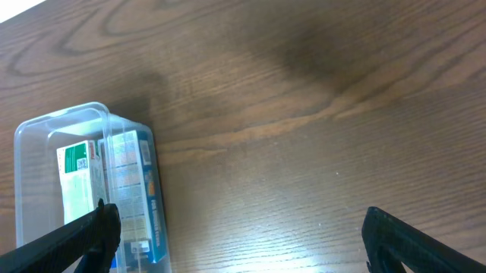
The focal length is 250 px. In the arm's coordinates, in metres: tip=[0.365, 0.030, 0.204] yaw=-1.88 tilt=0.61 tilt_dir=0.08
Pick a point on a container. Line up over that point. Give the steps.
Container: at (64, 120)
Going straight down, the gripper lands at: (286, 186)
Offset right in the image: about -0.245 m
Offset up in the image: about 0.074 m
Image right, in the arm's axes = (cos(yaw), sin(yaw)) = (cos(-1.88), sin(-1.88)) = (-0.304, -0.953)
Image up, in the arm's axes = (-sin(yaw), cos(yaw)) = (0.953, -0.304)
Move = offset right * image right + offset up * image up = -0.245 * (-0.304, -0.953) + 0.074 * (0.953, -0.304) = (0.145, 0.211) m
Target = tip + move = (0.365, 0.030) + (0.145, 0.211) = (0.510, 0.241) m
Length of the move = sqrt(0.145^2 + 0.211^2) = 0.256 m
Lined up before the move (within 0.02 m)? 0.256 >= 0.02, so no
